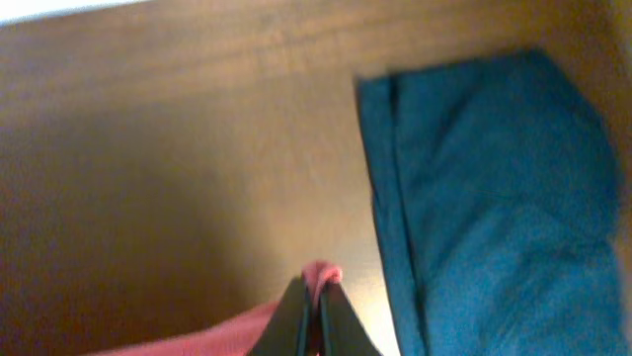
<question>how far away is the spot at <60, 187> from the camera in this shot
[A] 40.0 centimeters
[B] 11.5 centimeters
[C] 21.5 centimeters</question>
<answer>A</answer>
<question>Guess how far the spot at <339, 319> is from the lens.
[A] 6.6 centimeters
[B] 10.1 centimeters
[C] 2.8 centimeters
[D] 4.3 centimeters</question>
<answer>A</answer>
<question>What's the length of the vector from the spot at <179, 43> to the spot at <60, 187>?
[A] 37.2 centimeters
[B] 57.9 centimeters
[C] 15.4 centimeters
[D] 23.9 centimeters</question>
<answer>D</answer>
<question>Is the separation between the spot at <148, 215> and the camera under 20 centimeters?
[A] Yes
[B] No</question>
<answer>B</answer>
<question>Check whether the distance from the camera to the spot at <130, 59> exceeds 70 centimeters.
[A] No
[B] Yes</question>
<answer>A</answer>
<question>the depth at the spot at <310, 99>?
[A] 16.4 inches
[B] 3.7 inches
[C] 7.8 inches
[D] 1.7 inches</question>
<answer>A</answer>
